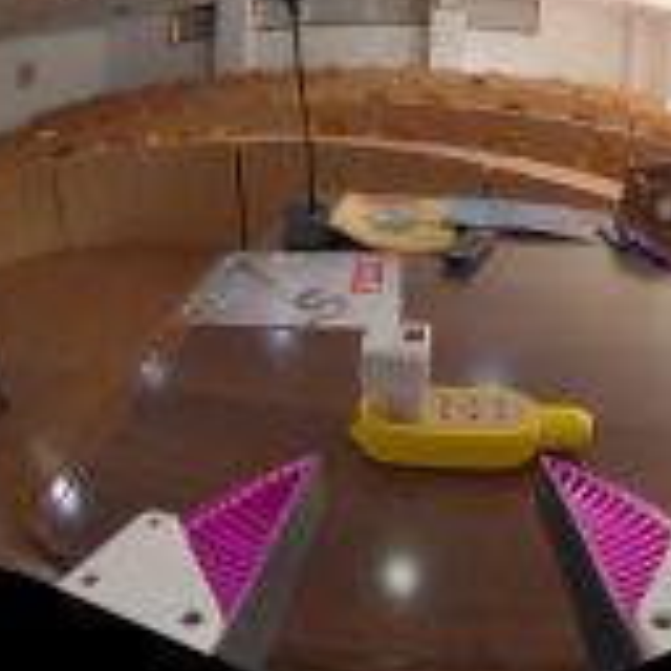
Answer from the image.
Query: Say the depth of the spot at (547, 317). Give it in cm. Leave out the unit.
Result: 50.1
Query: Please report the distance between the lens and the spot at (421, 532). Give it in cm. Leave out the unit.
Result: 28.5
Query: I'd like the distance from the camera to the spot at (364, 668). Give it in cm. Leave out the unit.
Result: 20.5
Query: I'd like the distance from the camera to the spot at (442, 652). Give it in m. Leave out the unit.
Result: 0.207
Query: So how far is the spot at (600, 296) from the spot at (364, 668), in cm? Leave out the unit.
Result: 53.1
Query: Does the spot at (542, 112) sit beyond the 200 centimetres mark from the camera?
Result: Yes
